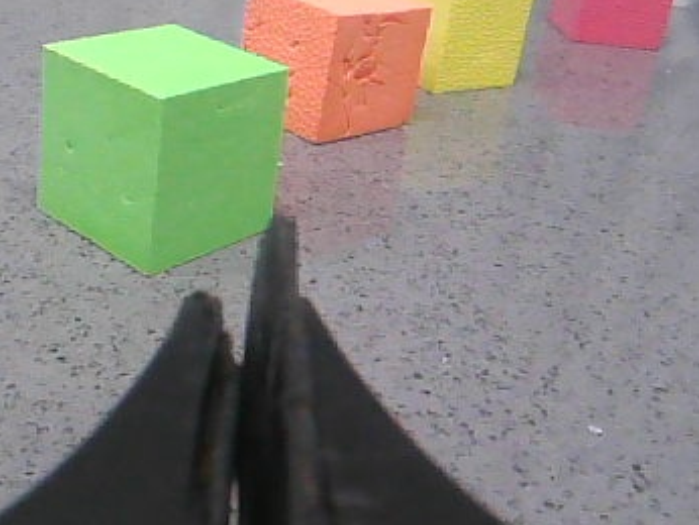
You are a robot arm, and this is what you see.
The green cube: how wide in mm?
Around 82 millimeters, I'd say.
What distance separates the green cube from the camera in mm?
299 millimeters.
